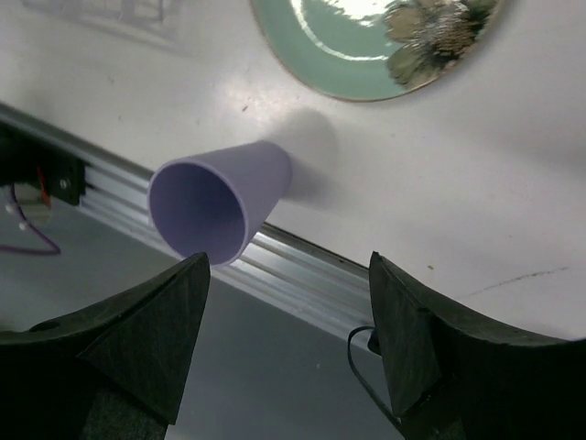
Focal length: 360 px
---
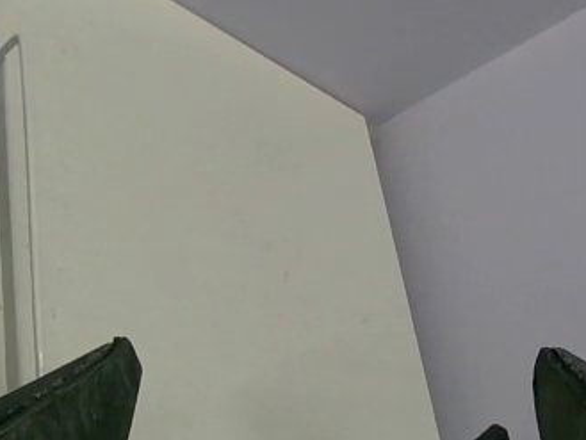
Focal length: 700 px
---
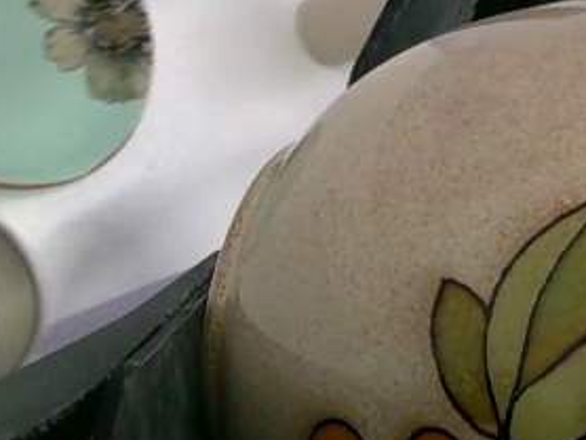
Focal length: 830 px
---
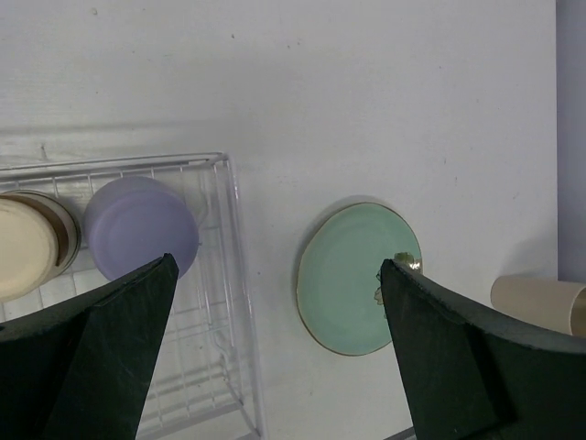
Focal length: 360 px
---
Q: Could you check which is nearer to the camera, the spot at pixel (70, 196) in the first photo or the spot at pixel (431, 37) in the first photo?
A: The nearer one is the spot at pixel (431, 37) in the first photo.
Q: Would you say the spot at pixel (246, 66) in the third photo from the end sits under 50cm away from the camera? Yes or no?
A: No.
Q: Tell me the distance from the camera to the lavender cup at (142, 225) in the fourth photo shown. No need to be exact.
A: Depth: 21cm.
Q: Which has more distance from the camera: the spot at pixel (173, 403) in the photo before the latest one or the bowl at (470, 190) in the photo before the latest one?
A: The spot at pixel (173, 403) in the photo before the latest one is farther.
